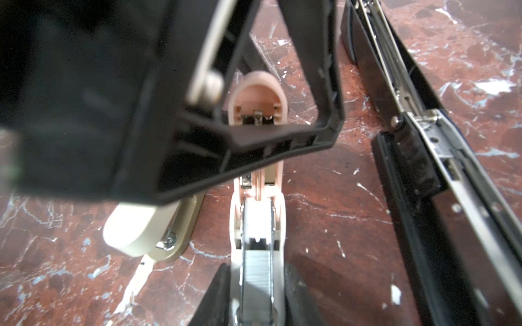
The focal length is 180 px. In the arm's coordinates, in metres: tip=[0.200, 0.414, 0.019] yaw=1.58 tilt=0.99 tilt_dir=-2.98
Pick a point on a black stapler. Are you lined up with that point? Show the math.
Black stapler: at (418, 174)
Going straight down, the gripper lands at: (252, 269)
Offset right in the picture ≈ 0.087 m
Offset up in the picture ≈ 0.038 m
Picture right, in the arm's axes = (cos(yaw), sin(yaw)) = (cos(1.58), sin(1.58)) = (-0.009, 1.000)
Picture up, in the arm's axes = (-sin(yaw), cos(yaw)) = (-1.000, -0.009)
Move = offset right × picture right + offset up × picture up = 0.087 × (-0.009, 1.000) + 0.038 × (-1.000, -0.009) = (-0.039, 0.087) m
Target = tip + move = (0.200, 0.414) + (-0.039, 0.087) = (0.161, 0.501) m
Length of the move = √((-0.039)² + 0.087²) = 0.095 m
Lined up (within 0.02 m)? 0.095 ≥ 0.02, so no
